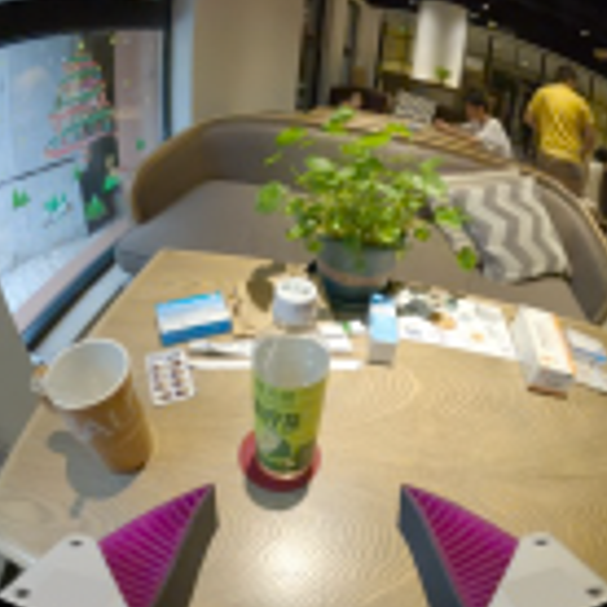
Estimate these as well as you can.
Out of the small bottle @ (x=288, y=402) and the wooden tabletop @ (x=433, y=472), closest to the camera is the small bottle.
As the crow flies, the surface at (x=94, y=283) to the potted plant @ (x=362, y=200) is 112.6 centimetres.
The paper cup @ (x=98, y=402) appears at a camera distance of 28.1 centimetres.
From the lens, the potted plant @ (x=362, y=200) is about 52.2 centimetres away.
